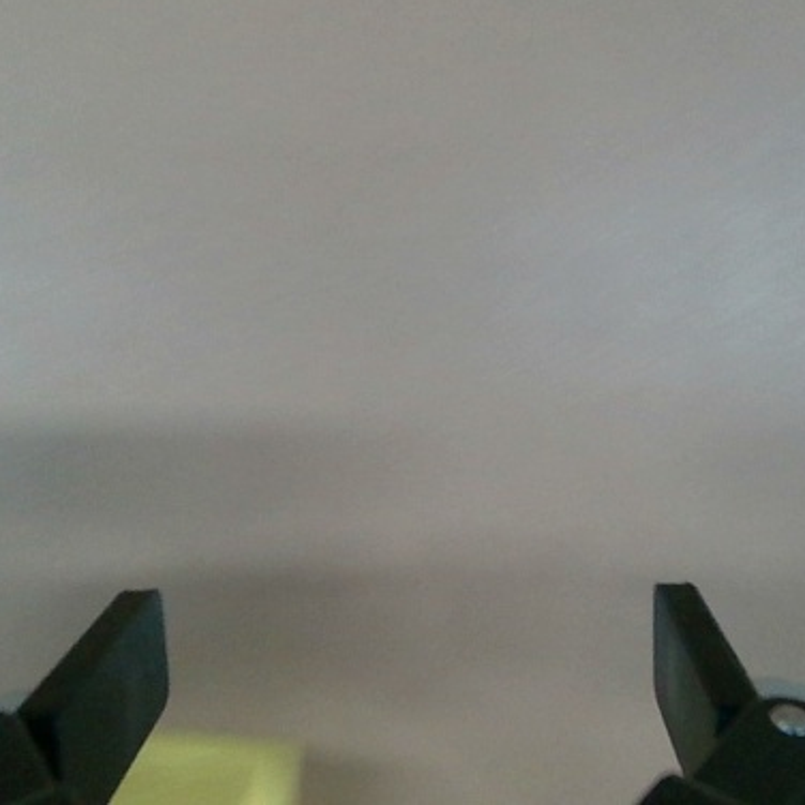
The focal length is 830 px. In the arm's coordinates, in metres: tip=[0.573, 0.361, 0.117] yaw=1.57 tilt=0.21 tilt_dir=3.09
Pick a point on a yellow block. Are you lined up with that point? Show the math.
Yellow block: pixel (178, 767)
Where the gripper would land: (429, 501)
Offset right in the image: about -0.080 m
Offset up in the image: about -0.080 m
Image right, in the arm's axes = (cos(yaw), sin(yaw)) = (cos(1.57), sin(1.57)) = (0.001, 1.000)
Image up, in the arm's axes = (-sin(yaw), cos(yaw)) = (-1.000, 0.001)
Move = offset right * image right + offset up * image up = -0.080 * (0.001, 1.000) + (-0.080) * (-1.000, 0.001) = (0.080, -0.080) m
Target = tip + move = (0.573, 0.361) + (0.080, -0.080) = (0.653, 0.281) m
Length of the move = sqrt(0.080^2 + (-0.080)^2) = 0.113 m
Lined up (within 0.02 m)? 0.113 >= 0.02, so no
